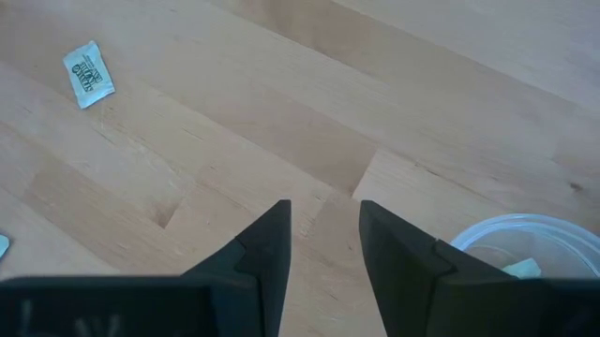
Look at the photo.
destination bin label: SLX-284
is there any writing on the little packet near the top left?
yes, it has dark printing on it.

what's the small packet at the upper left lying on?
a light wooden surface

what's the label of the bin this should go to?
SLX-284

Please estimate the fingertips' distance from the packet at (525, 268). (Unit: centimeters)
17.3

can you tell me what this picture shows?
a dark two-fingered gripper above a light wood surface, with a small pale blue printed packet at the upper left and a clear round container holding something pale at the lower right.

